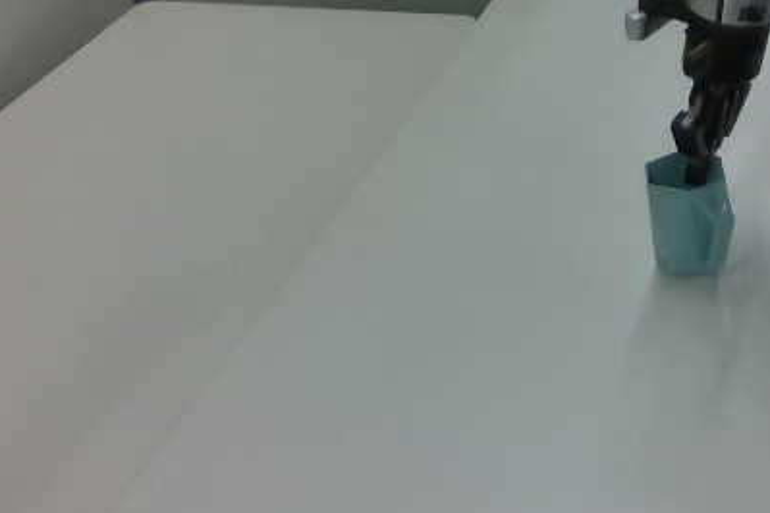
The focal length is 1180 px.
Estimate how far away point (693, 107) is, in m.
1.102
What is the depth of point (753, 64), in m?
1.085
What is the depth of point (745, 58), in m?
1.076
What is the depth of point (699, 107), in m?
1.103
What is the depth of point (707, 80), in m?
1.092
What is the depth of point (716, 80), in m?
1.089
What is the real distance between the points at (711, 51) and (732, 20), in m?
0.039
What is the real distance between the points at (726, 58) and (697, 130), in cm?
7.1
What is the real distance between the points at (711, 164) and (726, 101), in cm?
8.8
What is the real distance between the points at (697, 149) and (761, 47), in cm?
11.2
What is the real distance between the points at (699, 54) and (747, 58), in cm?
4.4
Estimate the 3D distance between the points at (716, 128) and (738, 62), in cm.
7.7
